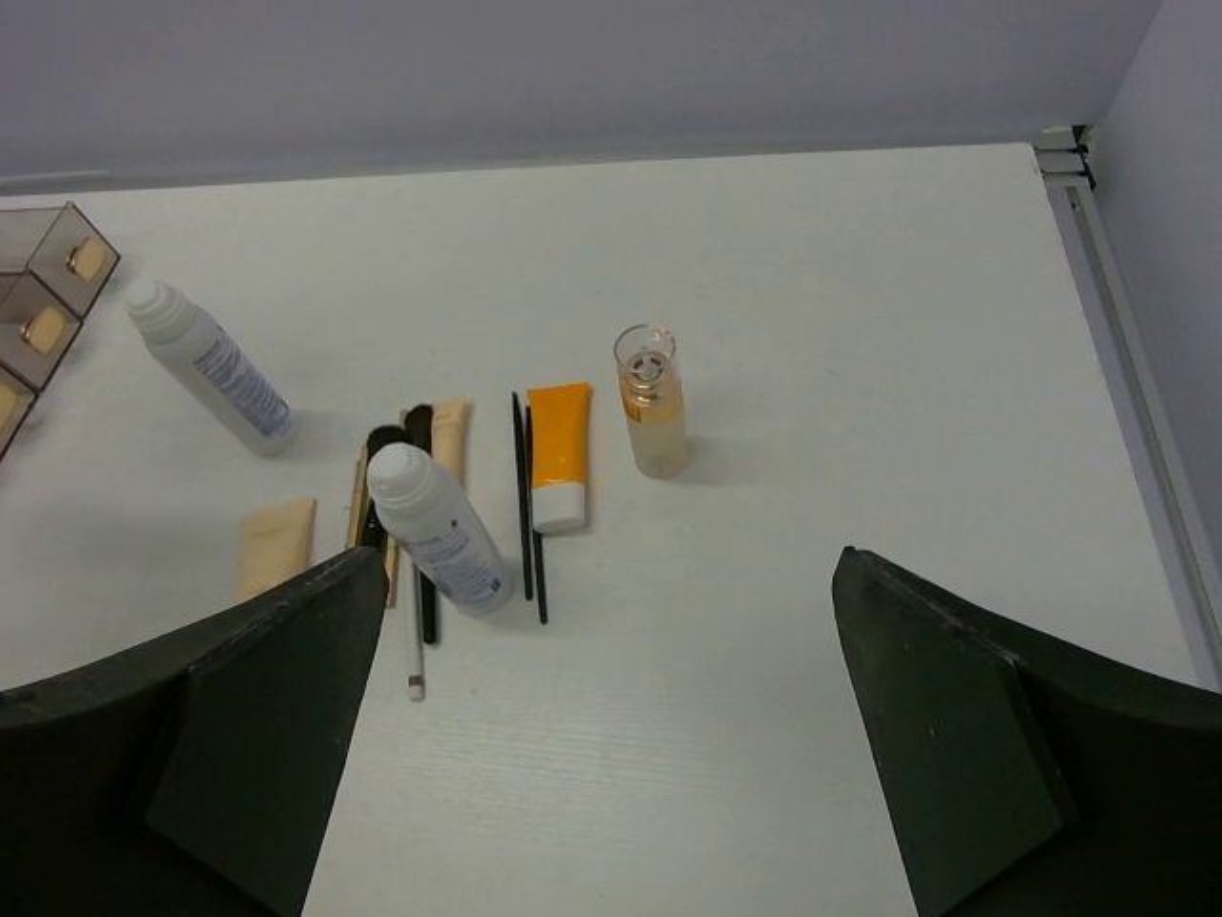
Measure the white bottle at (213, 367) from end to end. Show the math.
True span ≈ 15.4 cm
Endpoints: (130, 284), (290, 444)
Span in the image = sqrt((290 - 130)^2 + (444 - 284)^2) = 226 px
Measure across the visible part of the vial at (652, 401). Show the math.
True span ≈ 3.4 cm
Endpoints: (623, 405), (682, 397)
Span in the image = sqrt((682 - 623)^2 + (405 - 397)^2) = 60 px
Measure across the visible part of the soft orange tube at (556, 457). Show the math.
True span ≈ 3.6 cm
Endpoints: (533, 457), (587, 457)
Span in the image = 587 - 533 = 54 px
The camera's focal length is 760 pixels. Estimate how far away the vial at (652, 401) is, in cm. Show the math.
Depth = focal length * true span / span in the image = 760 * 3.4 / 60 = 43.1 cm
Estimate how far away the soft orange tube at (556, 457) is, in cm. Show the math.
Depth = focal length * true span / span in the image = 760 * 3.6 / 54 = 50.7 cm
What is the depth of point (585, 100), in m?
0.671
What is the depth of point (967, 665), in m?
0.092
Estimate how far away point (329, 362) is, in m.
0.594
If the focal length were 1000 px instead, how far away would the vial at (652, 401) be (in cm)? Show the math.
Depth = focal length * true span / span in the image = 1000 * 3.4 / 60 = 56.7 cm
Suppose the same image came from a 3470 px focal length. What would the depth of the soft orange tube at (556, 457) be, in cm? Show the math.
Depth = focal length * true span / span in the image = 3470 * 3.6 / 54 = 231.3 cm
